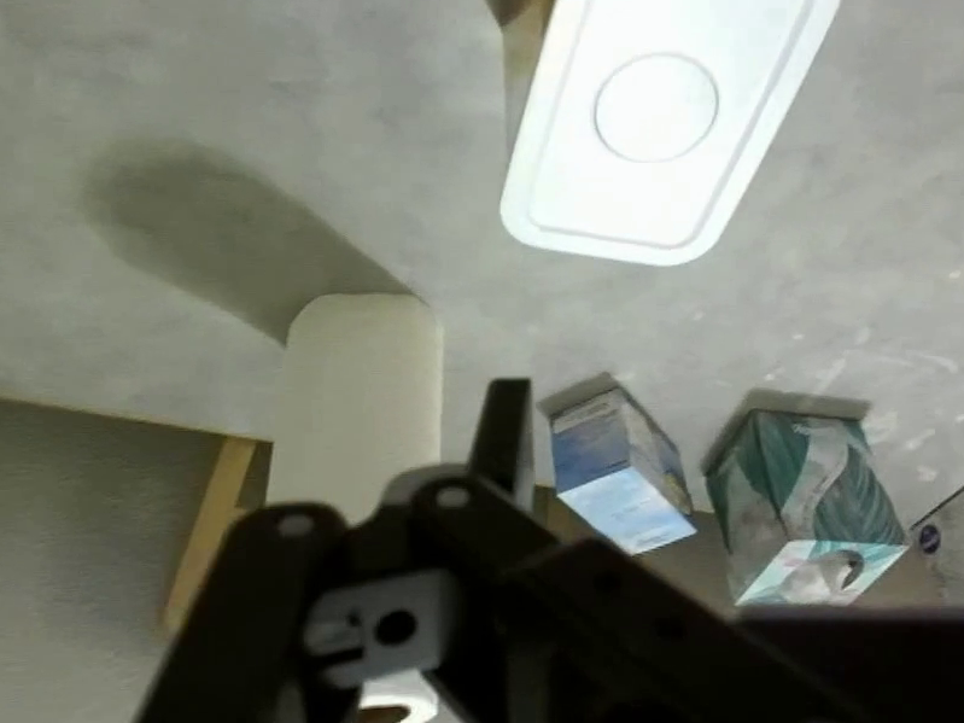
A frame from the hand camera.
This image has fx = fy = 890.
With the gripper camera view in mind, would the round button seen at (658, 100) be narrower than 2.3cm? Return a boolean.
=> false
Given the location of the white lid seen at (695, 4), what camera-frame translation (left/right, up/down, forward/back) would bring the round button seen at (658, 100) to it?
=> right: 1.3cm, then up: 2.9cm, then back: 2.8cm
